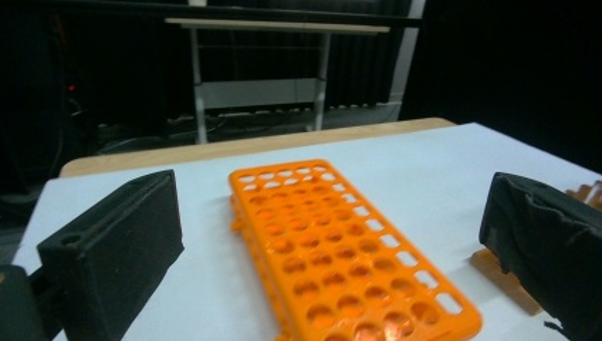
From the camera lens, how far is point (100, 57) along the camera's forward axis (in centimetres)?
160.9

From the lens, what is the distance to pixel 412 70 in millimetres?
1570

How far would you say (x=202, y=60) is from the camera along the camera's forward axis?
1.84m

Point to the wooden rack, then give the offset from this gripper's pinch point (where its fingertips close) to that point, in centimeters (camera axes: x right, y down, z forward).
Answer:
[585,192], offset (28.8, 1.6, 20.7)

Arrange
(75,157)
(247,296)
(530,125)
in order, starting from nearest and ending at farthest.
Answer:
1. (247,296)
2. (530,125)
3. (75,157)

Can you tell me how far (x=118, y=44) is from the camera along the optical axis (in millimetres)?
1507

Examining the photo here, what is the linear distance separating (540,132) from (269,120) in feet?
5.42

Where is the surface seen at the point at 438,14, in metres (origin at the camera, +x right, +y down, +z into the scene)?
(0.629, -0.710, 1.393)

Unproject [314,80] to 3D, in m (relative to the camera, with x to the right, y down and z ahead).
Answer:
(0.090, -0.561, 1.913)

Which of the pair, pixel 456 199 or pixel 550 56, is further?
pixel 550 56

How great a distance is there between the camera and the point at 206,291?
0.858 ft

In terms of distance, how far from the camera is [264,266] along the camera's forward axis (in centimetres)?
23.9

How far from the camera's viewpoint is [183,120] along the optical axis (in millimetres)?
2159

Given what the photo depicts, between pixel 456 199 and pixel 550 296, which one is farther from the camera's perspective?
pixel 456 199

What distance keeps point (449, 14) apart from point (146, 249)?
160.3 cm

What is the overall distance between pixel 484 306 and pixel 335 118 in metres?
2.22

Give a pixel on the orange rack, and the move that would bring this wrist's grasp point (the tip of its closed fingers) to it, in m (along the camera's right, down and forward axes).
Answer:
[348,259], offset (0.029, 0.066, 0.141)

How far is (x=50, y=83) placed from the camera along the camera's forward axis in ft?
3.66

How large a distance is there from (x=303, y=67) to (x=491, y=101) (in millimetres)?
1300
